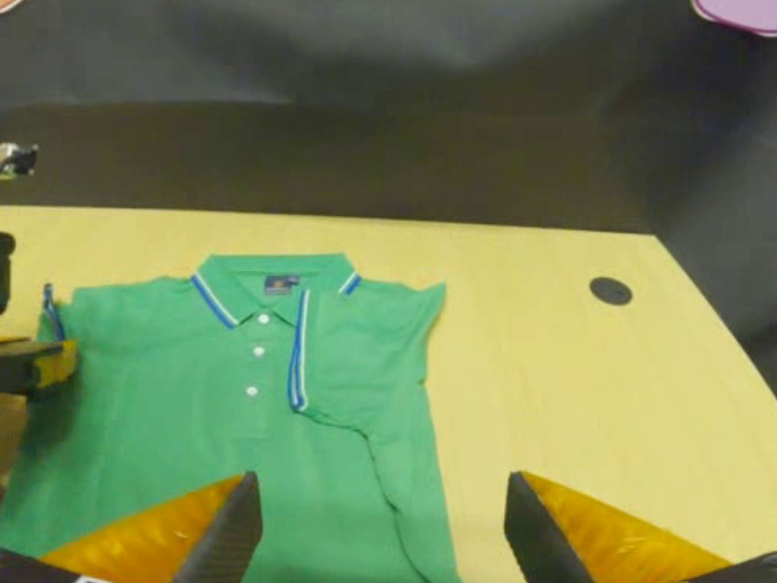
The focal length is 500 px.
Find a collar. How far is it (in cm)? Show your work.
Position in the image: (320, 271)
Edge pixels: (199, 291), (351, 289)
Span in pixels = √((351 - 199)² + (291 - 289)²) = 152 px
True span ≈ 16.0 cm
Distance = focal length · true span / span in pixels = 500 · 16.0 / 152 = 52.6 cm
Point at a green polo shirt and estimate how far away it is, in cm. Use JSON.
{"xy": [257, 358], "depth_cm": 42.6}
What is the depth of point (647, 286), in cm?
57.6
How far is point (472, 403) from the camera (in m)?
0.406
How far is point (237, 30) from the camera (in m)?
0.462
